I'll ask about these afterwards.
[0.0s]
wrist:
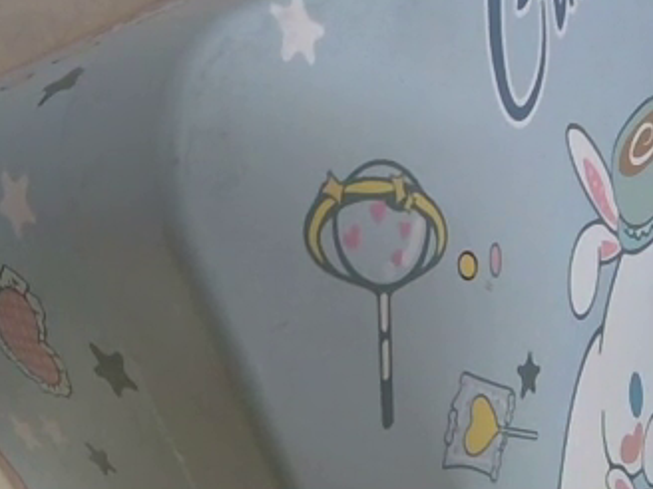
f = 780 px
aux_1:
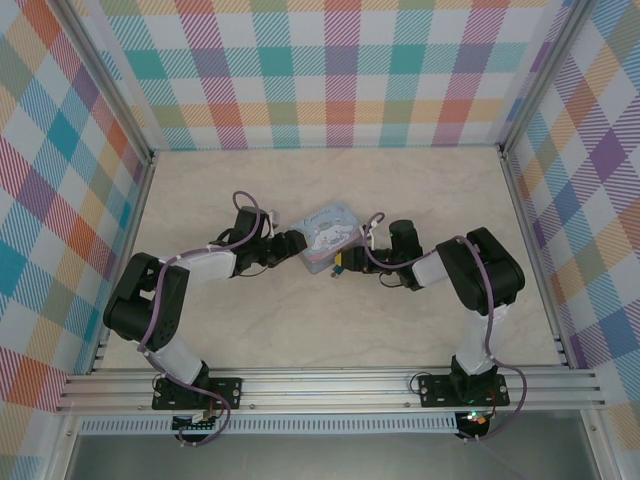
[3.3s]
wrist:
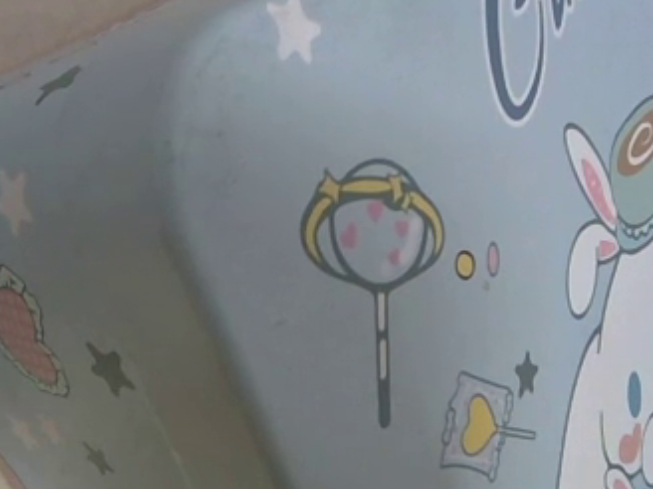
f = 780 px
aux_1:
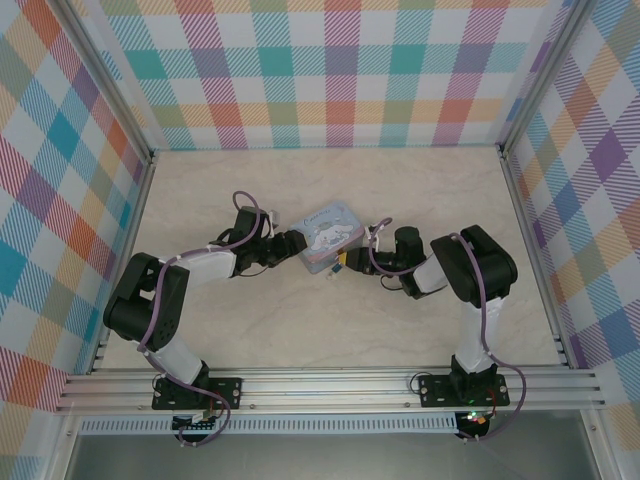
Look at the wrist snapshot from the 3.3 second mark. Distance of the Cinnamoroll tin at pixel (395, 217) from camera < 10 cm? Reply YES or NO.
YES.
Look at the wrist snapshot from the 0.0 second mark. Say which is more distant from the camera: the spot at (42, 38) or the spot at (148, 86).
The spot at (42, 38), I'd say.
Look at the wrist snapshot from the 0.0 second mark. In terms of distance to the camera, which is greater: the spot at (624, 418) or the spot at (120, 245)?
The spot at (624, 418).
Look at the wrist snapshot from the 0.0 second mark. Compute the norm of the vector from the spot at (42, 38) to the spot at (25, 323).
Best guess: 7 cm.
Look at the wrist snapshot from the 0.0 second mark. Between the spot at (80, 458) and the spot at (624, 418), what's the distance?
Just about 8 cm.
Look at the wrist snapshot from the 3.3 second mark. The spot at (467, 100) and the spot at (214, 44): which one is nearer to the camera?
That's the spot at (214, 44).
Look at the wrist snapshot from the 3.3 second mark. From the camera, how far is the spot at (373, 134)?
Maybe 7 cm.
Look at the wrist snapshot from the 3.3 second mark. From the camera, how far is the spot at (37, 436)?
Looks like 10 cm.
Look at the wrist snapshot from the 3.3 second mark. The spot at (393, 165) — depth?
I'd say 8 cm.
